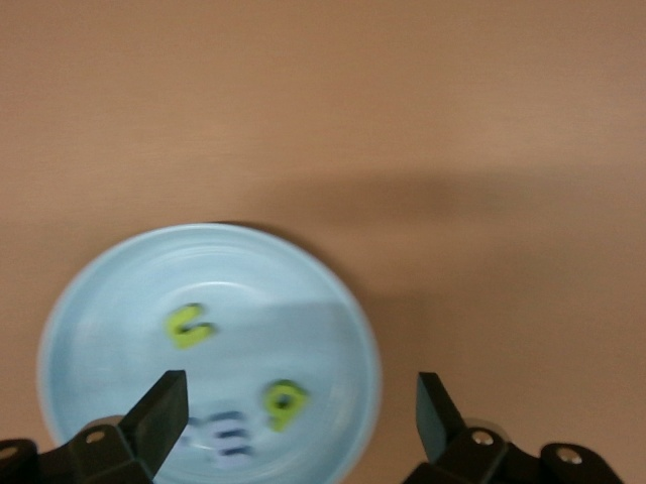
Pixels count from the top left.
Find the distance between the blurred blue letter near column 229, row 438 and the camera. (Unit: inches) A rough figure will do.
10 in.

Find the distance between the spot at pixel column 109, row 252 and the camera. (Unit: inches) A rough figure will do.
9 in.

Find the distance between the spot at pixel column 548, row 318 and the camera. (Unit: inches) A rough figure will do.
10 in.

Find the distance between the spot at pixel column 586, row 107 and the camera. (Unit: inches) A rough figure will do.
10 in.

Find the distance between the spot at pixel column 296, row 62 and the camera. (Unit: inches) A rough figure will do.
9 in.

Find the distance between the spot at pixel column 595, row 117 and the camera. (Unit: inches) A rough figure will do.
10 in.

